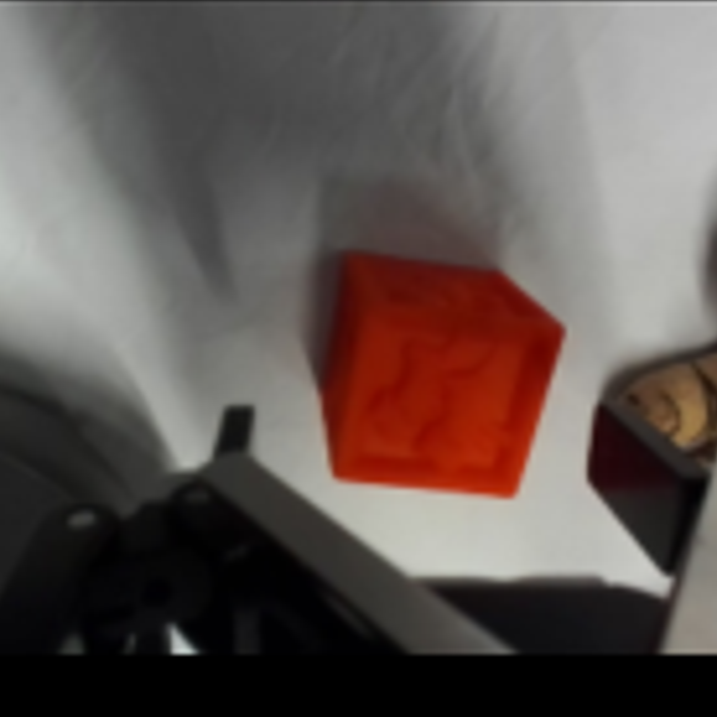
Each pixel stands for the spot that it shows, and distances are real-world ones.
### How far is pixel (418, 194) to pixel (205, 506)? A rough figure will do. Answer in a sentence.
It's about 5 in.

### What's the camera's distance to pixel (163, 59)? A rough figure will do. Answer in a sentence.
Its depth is about 7 in.

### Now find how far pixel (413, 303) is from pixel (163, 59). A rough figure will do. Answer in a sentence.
I get 4 in.

